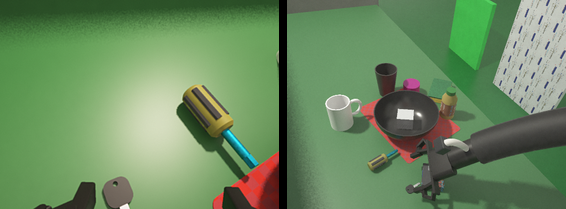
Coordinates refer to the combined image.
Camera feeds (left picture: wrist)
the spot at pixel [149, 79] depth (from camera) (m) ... 0.25
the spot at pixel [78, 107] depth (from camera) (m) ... 0.21
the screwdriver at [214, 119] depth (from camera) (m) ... 0.20
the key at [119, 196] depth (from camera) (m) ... 0.17
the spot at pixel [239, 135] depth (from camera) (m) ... 0.22
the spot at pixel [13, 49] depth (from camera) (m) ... 0.24
